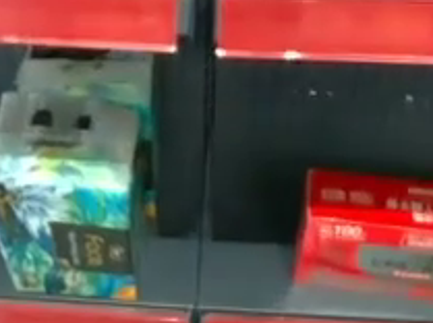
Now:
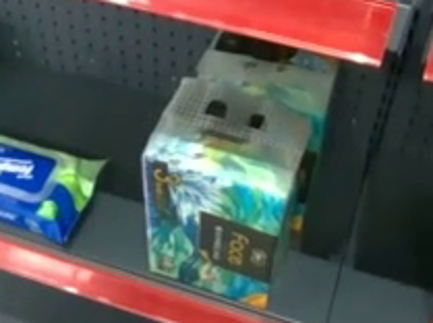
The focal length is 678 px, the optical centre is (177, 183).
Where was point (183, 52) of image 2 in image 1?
[3, 65]
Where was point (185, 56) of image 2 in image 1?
[6, 69]
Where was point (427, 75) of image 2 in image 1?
[220, 52]
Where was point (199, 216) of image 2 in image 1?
[49, 226]
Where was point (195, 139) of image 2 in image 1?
[27, 153]
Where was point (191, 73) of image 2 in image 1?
[11, 87]
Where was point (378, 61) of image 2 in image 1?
[173, 47]
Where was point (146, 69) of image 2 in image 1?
out of view
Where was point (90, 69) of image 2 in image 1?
out of view
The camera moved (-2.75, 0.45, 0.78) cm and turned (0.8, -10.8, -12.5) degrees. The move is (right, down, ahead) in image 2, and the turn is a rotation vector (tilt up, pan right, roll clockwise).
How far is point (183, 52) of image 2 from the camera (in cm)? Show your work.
Match in image 1: (3, 65)
Lens distortion: small
Without the rotation = (3, 65) rotated by (-0.8, 10.8, 12.5) degrees = (161, 57)
Disparity in x = 161 - 183 = -22 px
Pixels from centre = 161 - 177 = -16 px
Depth = (focal length * move right - pixels from centre * move ahead) / disparity = (678 * (-2.75) - (-16) * 0.78) / (-22) = (-1864.5 - (-12.48)) / (-22) = -1852.02 / (-22) = 84.2 cm
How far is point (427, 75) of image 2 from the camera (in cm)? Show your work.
Match in image 1: (220, 52)
Lens distortion: small
Without the rotation = (220, 52) rotated by (-0.8, 10.8, 12.5) degrees = (378, 84)
Disparity in x = 378 - 427 = -49 px
Pixels from centre = 378 - 177 = 201 px
Depth = (focal length * move right - pixels from centre * move ahead) / disparity = (678 * (-2.75) - 201 * 0.78) / (-49) = (-1864.5 - 156.78) / (-49) = -2021.28 / (-49) = 41.3 cm
